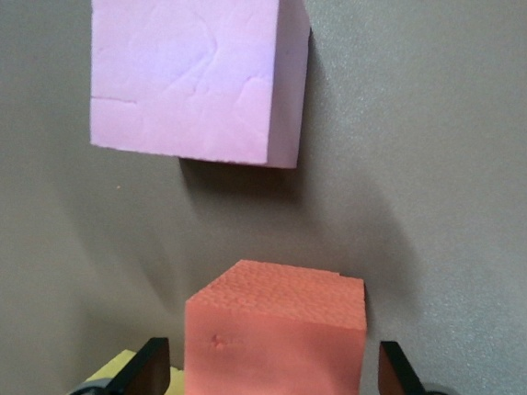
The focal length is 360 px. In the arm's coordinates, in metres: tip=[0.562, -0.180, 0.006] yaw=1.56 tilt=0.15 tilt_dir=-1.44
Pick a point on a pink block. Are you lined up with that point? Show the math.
Pink block: at (193, 79)
Going straight down, the gripper lands at: (274, 359)
Offset right in the image ≈ -0.011 m
Offset up in the image ≈ 0.112 m
Image right, in the arm's axes = (cos(yaw), sin(yaw)) = (cos(1.56), sin(1.56)) = (0.011, 1.000)
Image up, in the arm's axes = (-sin(yaw), cos(yaw)) = (-1.000, 0.011)
Move = offset right × image right + offset up × image up = -0.011 × (0.011, 1.000) + 0.112 × (-1.000, 0.011) = (-0.112, -0.010) m
Goal = tip + move = (0.562, -0.180) + (-0.112, -0.010) = (0.450, -0.190) m
Length of the move = √((-0.112)² + (-0.010)²) = 0.112 m
Lined up (within 0.02 m)? 0.112 ≥ 0.02, so no
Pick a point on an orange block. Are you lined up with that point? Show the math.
Orange block: at (275, 355)
Going straight down, the gripper lands at: (274, 359)
Offset right in the image ≈ 0.011 m
Offset up in the image ≈ 0.026 m
Image right, in the arm's axes = (cos(yaw), sin(yaw)) = (cos(1.56), sin(1.56)) = (0.011, 1.000)
Image up, in the arm's axes = (-sin(yaw), cos(yaw)) = (-1.000, 0.011)
Move = offset right × image right + offset up × image up = 0.011 × (0.011, 1.000) + 0.026 × (-1.000, 0.011) = (-0.026, 0.011) m
Goal = tip + move = (0.562, -0.180) + (-0.026, 0.011) = (0.536, -0.169) m
Length of the move = √((-0.026)² + 0.011²) = 0.028 m
Lined up (within 0.02 m)? 0.028 ≥ 0.02, so no
